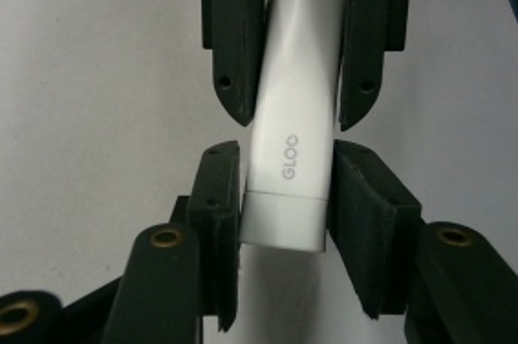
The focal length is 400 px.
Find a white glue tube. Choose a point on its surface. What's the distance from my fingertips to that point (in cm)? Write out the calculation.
Where the fingertips would meet: at (286, 173), depth: about 11.4 cm
White glue tube: at (291, 150), depth: about 8.4 cm
Ahead = object depth - fingertip depth = 8.4 - 11.4 = -3.0 cm
Right of the fingertips: about -0.1 cm
Down from the fingertips: about -0.7 cm
Straight-line distance = sqrt(ahead^2 + right^2 + down^2) = sqrt((-3.0)^2 + (-0.1)^2 + (-0.7)^2) = 3.1 cm
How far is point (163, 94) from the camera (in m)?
0.159
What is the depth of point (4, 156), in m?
0.153
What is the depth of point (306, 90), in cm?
8.5
